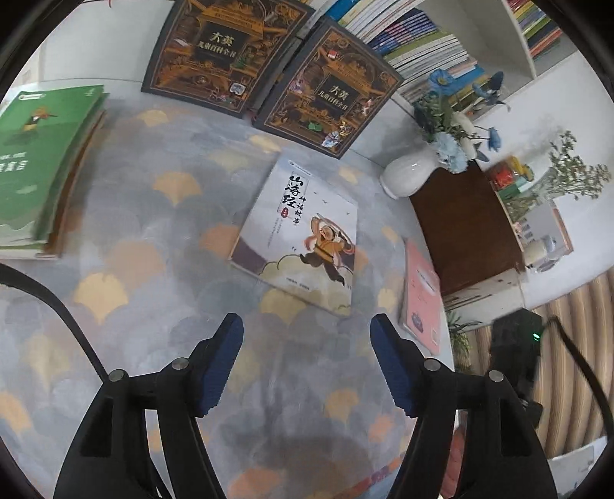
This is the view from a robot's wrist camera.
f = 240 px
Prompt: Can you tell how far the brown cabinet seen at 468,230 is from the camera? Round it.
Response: roughly 19 inches

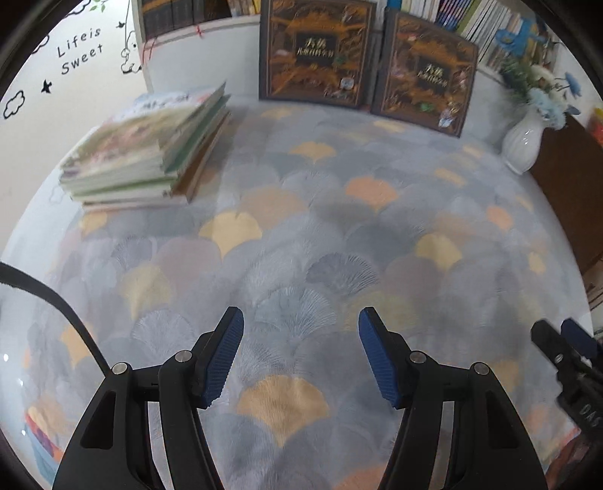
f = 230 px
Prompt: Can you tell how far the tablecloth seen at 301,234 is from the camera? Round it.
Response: roughly 8 inches

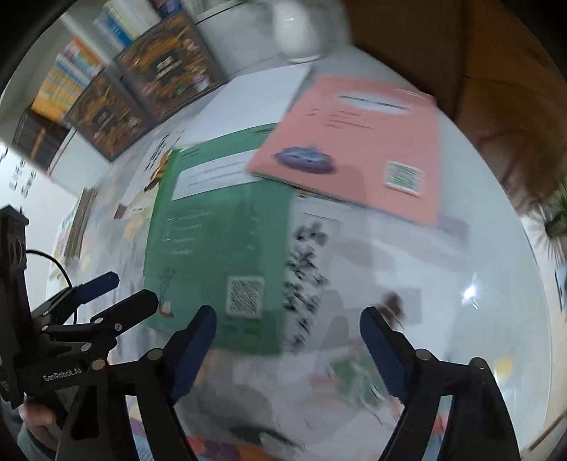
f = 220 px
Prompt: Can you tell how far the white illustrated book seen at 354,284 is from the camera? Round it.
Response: roughly 6 inches

